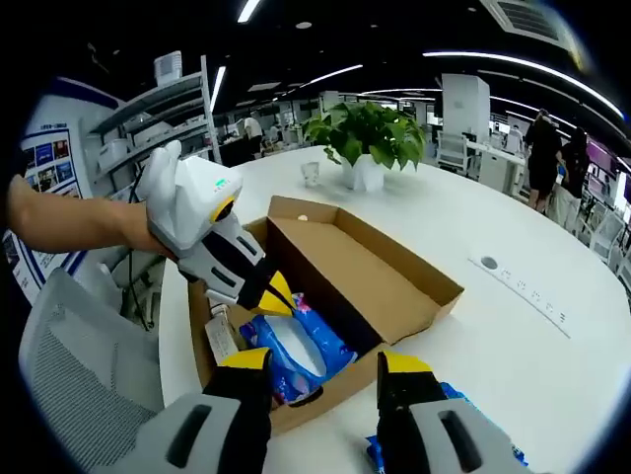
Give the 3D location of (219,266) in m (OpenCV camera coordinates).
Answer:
(-0.097, 0.011, 0.174)

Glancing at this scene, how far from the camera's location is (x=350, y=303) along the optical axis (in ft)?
0.620

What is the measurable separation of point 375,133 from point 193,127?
6.382ft

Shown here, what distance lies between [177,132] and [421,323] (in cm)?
229.6

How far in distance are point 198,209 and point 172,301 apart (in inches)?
12.56

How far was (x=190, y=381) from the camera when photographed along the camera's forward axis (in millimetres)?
200

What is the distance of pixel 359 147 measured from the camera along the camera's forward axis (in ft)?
1.573

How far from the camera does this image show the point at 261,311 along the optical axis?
19.5 cm

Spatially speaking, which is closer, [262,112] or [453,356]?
[453,356]

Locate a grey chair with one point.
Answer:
[69, 374]

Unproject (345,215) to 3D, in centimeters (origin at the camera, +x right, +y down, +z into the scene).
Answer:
(4.2, -7.7, 41.5)

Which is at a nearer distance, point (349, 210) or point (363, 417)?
point (363, 417)

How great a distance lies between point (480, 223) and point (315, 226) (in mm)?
445

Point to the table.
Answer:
(513,296)

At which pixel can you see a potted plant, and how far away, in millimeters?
(367, 137), 501 millimeters

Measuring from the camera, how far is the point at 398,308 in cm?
21.0

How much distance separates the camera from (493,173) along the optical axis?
194.9cm

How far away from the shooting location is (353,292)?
0.682 ft

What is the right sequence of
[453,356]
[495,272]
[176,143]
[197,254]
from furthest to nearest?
[495,272] > [453,356] > [197,254] > [176,143]

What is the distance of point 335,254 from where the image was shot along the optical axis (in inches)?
11.44
